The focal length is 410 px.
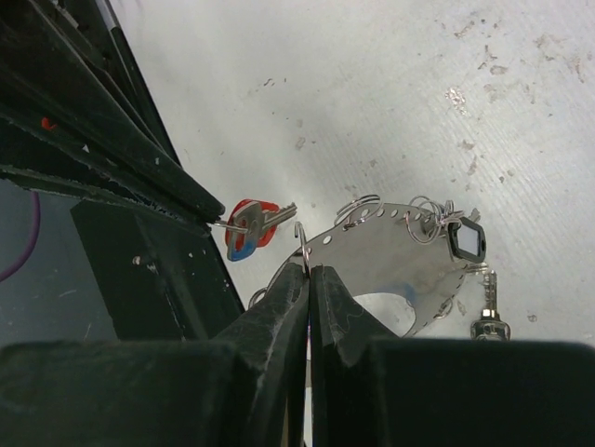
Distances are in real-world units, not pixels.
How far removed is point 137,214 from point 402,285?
0.277 m

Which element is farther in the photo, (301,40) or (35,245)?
(35,245)

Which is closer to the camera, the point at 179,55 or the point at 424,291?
the point at 424,291

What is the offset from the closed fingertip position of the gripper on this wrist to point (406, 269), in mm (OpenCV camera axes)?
(50, 5, 50)

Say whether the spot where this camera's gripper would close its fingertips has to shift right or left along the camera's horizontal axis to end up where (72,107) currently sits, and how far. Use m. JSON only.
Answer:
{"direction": "left", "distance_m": 0.064}

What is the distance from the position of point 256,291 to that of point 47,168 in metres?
0.241

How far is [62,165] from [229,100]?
26.1cm

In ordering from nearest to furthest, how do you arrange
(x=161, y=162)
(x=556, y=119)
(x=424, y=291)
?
(x=161, y=162) → (x=424, y=291) → (x=556, y=119)

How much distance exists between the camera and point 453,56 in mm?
284

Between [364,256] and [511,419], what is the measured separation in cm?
14.9

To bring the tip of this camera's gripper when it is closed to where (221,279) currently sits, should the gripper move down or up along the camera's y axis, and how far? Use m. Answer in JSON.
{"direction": "down", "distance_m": 0.030}

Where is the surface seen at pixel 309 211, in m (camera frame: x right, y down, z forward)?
(0.010, -0.009, 0.323)

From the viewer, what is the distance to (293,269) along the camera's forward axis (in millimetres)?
134

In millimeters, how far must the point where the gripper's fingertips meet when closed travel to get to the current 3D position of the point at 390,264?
56

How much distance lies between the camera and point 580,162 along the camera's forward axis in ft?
0.821

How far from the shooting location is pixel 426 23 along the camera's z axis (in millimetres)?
293

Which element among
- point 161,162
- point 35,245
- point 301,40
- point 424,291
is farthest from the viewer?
point 35,245

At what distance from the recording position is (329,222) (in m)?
0.316

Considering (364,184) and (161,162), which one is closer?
(161,162)

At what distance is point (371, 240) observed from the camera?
17.5cm

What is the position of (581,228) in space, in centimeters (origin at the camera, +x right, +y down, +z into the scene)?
(18.2, 0.3, 24.8)

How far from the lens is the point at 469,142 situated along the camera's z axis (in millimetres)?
277

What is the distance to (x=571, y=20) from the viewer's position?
0.256 meters

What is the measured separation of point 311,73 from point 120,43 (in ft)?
0.694

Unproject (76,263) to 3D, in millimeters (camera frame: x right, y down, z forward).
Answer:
(-223, 40, 417)

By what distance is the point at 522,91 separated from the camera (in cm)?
26.5

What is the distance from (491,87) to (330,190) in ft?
0.446
